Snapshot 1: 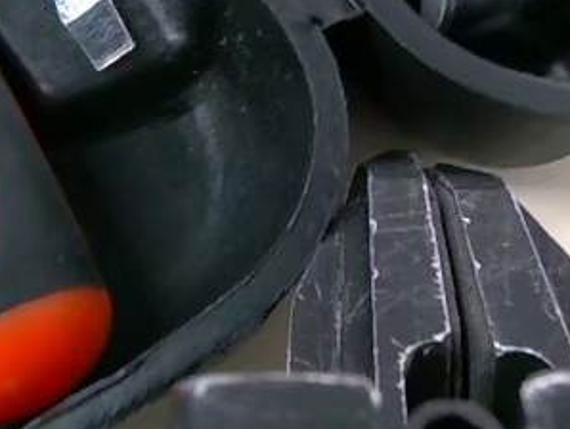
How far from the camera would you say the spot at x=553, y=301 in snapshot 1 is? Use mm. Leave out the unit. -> 66
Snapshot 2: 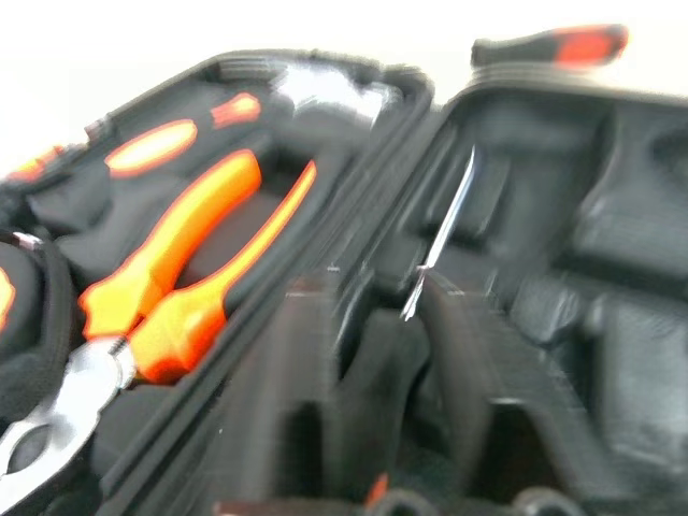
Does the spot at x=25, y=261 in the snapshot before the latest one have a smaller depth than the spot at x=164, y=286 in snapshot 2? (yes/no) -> Yes
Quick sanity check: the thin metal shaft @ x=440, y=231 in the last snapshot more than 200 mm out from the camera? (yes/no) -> No
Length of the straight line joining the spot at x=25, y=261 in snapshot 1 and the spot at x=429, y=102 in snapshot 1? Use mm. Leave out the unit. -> 55
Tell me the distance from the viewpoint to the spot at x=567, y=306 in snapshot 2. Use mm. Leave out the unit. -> 101
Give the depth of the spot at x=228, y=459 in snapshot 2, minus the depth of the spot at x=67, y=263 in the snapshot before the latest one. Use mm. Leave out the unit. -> -33
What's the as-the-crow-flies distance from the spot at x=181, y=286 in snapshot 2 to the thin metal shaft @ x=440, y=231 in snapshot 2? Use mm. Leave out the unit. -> 83
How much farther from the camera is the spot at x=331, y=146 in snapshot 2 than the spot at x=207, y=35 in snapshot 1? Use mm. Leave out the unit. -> 50
